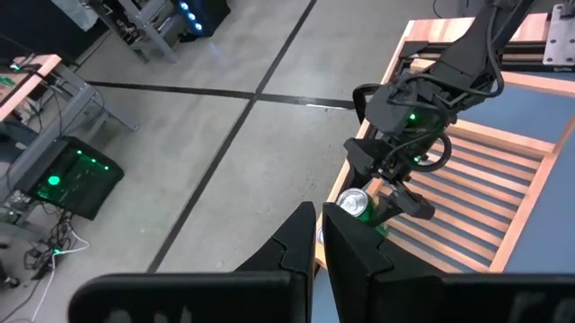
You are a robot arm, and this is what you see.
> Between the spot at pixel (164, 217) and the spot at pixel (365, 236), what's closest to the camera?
The spot at pixel (365, 236).
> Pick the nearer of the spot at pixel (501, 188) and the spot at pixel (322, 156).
The spot at pixel (501, 188).
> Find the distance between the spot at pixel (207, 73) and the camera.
2.97 metres.
